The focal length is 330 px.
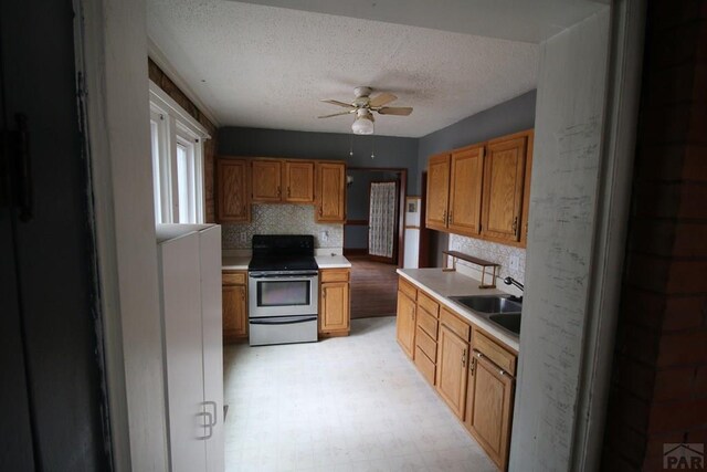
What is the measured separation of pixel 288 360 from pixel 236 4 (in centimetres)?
292

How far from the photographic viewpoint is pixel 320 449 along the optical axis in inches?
83.9

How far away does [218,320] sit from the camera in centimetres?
158

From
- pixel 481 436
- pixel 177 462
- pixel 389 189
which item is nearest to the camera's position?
pixel 177 462

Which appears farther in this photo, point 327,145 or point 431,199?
point 327,145

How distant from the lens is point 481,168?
2.49 metres

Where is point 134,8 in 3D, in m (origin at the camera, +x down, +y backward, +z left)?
(-0.40, -0.58, 0.39)

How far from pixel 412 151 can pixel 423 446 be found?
3.66 meters

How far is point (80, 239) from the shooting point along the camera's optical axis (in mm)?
464

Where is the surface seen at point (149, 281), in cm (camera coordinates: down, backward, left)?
(9, -64, 40)

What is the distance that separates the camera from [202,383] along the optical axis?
120cm

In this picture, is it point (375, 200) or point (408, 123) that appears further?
point (375, 200)

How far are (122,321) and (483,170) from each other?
246cm

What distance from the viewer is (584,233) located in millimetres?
781

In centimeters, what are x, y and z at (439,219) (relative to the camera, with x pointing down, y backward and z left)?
(-16, -316, -83)

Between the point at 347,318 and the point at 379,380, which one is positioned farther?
the point at 347,318

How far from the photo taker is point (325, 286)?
373 cm

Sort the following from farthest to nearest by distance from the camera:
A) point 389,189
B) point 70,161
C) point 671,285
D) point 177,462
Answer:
1. point 389,189
2. point 177,462
3. point 671,285
4. point 70,161

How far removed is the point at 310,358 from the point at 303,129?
2.77 m

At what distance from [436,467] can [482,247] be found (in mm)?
1855

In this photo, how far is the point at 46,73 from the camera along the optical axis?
406 millimetres

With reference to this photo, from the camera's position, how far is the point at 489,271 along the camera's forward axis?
2955 mm

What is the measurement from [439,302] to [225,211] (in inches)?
104
